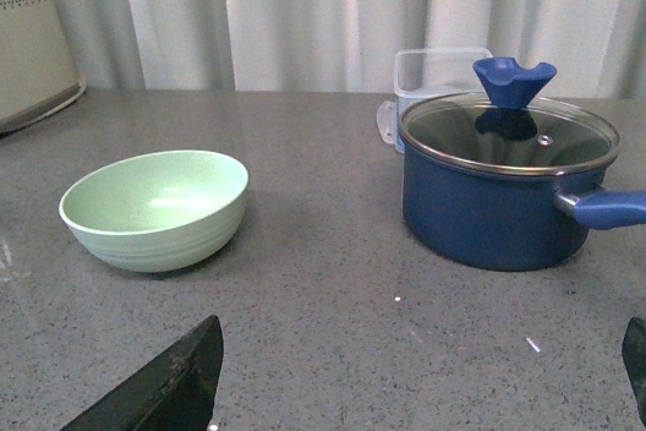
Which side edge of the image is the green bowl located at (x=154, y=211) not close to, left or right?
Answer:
Right
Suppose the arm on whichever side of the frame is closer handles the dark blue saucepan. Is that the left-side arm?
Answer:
No
